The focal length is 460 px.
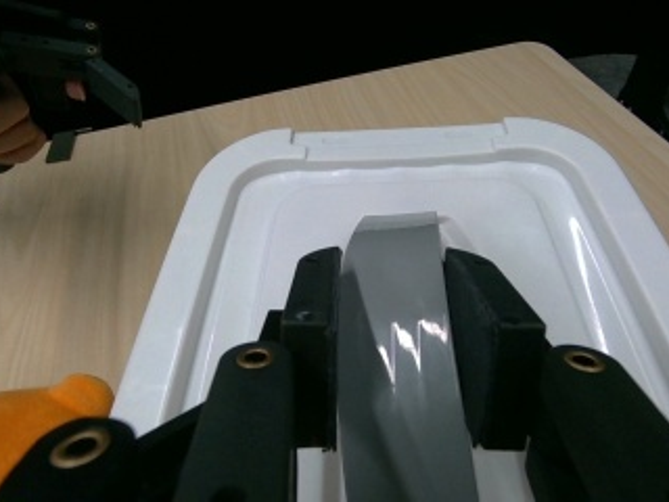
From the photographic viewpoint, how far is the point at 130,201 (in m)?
0.382

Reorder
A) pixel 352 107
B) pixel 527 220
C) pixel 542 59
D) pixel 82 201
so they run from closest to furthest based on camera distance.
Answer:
1. pixel 527 220
2. pixel 82 201
3. pixel 352 107
4. pixel 542 59

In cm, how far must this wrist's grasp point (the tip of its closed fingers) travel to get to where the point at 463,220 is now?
7.0

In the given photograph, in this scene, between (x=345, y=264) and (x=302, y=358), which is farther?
(x=345, y=264)

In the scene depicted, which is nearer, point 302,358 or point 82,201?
point 302,358

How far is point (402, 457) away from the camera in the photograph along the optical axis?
7.3cm

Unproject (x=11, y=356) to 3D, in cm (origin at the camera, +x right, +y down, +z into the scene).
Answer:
(-20.8, 6.8, 29.5)

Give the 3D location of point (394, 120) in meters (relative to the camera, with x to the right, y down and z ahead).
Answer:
(0.056, -0.123, 0.427)

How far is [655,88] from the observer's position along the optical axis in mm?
1309

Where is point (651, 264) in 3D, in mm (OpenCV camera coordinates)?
(96, 4, 135)

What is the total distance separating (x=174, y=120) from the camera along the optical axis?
455 millimetres

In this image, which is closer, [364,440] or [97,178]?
[364,440]

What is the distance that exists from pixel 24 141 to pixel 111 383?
171mm

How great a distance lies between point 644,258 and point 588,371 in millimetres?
92

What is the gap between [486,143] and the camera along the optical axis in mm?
186

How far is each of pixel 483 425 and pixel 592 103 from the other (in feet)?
1.460

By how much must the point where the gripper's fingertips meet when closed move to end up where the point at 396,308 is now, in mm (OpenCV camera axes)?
(0, 2, -26)

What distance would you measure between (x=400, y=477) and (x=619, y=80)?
1.758 metres

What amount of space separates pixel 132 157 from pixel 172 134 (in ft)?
0.144

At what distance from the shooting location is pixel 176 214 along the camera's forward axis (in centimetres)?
36.8

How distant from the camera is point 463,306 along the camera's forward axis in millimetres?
85

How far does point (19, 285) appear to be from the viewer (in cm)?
33.3

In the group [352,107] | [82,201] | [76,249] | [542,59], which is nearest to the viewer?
[76,249]

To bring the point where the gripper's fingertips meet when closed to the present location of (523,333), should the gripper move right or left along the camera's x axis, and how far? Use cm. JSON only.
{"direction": "right", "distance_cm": 1.7}

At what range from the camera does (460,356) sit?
0.278 feet

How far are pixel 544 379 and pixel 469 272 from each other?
0.026m

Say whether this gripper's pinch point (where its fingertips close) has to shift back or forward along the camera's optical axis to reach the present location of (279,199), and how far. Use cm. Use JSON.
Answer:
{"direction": "forward", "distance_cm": 6.8}
